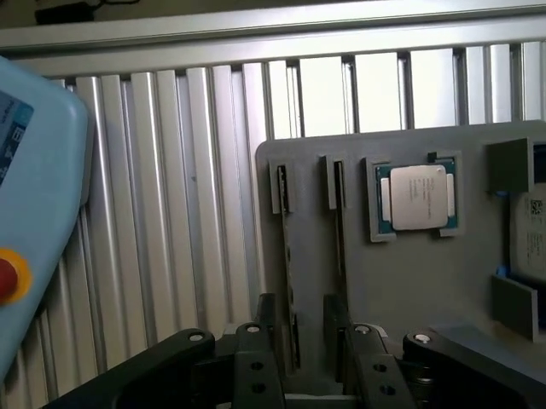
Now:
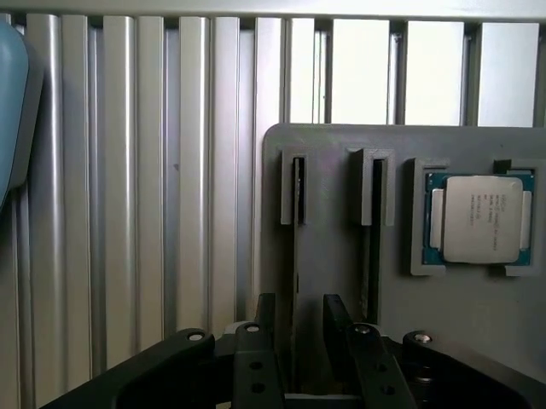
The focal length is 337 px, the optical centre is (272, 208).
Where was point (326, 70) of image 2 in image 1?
[297, 97]
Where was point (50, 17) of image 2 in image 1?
[93, 78]
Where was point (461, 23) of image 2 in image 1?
[395, 53]
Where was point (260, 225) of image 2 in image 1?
[259, 216]
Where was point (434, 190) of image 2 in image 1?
[382, 179]
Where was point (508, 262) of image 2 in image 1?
[441, 227]
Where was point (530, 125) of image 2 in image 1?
[453, 124]
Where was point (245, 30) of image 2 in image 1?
[235, 72]
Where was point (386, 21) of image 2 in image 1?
[339, 57]
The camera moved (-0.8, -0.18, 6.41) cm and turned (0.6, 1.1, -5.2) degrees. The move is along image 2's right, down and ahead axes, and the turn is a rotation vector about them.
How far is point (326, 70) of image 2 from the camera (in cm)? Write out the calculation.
Match in image 1: (297, 97)
Lens distortion: small
Corrected for the turn = (297, 97) rotated by (-0.6, -1.1, 5.2) degrees = (300, 103)
Disparity in y = 103 - 70 = 33 px
Pixels from centre = 103 - 208 = -105 px
Depth = (focal length * move down - pixels from centre * move ahead) / disparity = (337 * (-0.18) - (-105) * 6.41) / 33 = (-60.66 - (-673.05)) / 33 = 612.39 / 33 = 18.6 cm
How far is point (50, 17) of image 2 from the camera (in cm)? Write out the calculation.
Match in image 1: (93, 78)
Lens distortion: small
Corrected for the turn = (93, 78) rotated by (-0.6, -1.1, 5.2) degrees = (98, 65)
Disparity in x = 98 - 50 = 48 px
Pixels from centre = 98 - 272 = -174 px
Depth = (focal length * move right - pixels from centre * move ahead) / disparity = (337 * (-0.8) - (-174) * 6.41) / 48 = (-269.6 - (-1115.34)) / 48 = 845.74 / 48 = 17.6 cm
